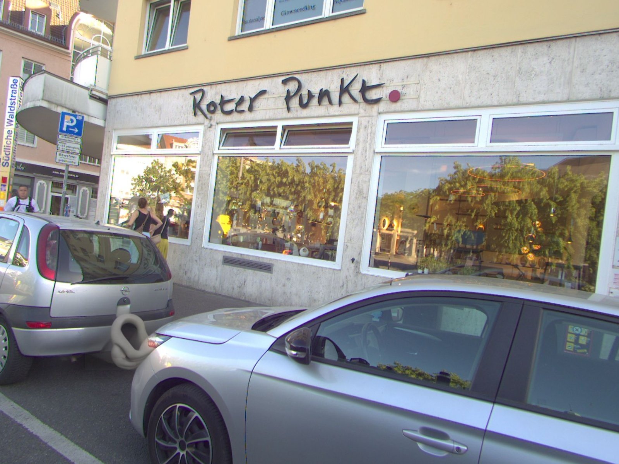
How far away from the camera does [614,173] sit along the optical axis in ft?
19.5

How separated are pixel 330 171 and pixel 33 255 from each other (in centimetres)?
1057

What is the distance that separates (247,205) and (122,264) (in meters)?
16.2

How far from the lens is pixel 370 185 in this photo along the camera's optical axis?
646cm

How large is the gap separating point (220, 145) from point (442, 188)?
9.58 m

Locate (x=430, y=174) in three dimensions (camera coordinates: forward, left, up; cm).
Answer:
(1139, -353, 160)

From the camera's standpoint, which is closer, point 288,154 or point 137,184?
point 288,154

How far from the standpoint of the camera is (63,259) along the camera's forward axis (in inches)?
125

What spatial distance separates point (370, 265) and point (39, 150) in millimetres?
25173

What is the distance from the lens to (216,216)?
8425 mm

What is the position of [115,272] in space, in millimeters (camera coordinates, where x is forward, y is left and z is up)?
(3533, 1834, -368)

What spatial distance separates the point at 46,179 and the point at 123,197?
18353mm

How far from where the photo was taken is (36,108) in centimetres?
902

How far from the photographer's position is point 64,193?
24.4 m

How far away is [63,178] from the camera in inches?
951

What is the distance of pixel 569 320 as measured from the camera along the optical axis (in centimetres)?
163

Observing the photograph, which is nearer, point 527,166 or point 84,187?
point 527,166

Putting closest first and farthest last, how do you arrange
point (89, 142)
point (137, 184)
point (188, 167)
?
1. point (137, 184)
2. point (89, 142)
3. point (188, 167)

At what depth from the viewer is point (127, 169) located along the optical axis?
10296mm

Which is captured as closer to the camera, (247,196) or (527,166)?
(527,166)

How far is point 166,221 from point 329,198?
635 cm

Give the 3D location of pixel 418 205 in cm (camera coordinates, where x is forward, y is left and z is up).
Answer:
(1147, -322, 76)

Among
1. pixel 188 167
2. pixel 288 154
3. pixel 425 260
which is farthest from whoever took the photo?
pixel 188 167
